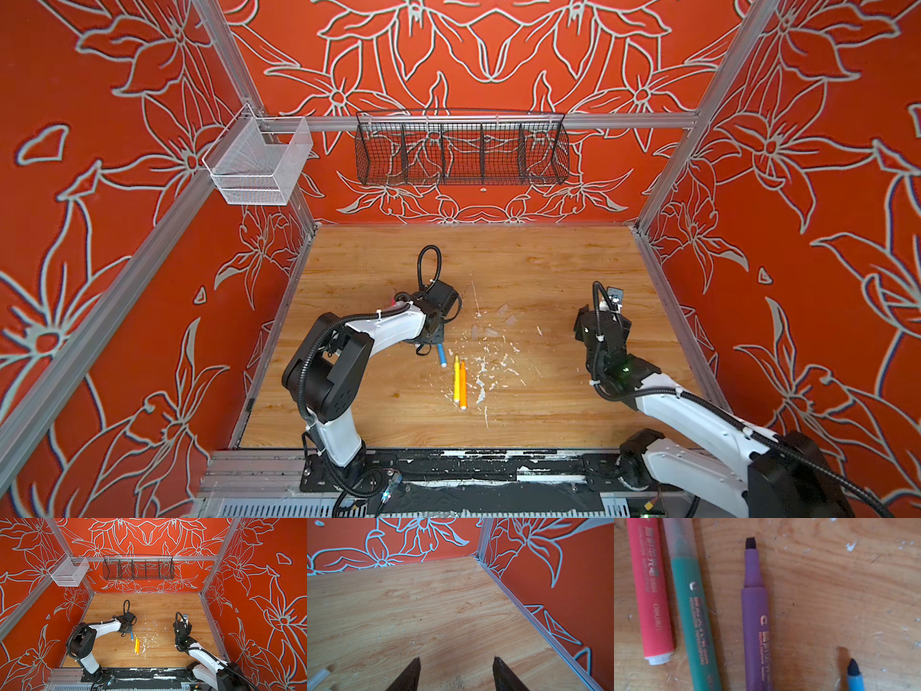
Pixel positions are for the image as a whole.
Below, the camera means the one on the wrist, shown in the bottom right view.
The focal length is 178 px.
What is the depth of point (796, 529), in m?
0.10
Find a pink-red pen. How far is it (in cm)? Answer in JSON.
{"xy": [649, 577], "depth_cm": 10.6}
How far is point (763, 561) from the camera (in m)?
0.11
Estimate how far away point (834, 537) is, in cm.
9.8
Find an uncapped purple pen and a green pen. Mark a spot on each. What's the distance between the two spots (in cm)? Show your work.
Uncapped purple pen: pixel (757, 641), depth: about 9.5 cm
Green pen: pixel (698, 641), depth: about 10.3 cm
Offset across the image: about 3.5 cm
Depth offset = 10.3 - 9.5 = 0.8 cm
Straight-line distance = sqrt(offset across the image^2 + depth offset^2) = sqrt(3.5^2 + 0.8^2) = 3.6 cm
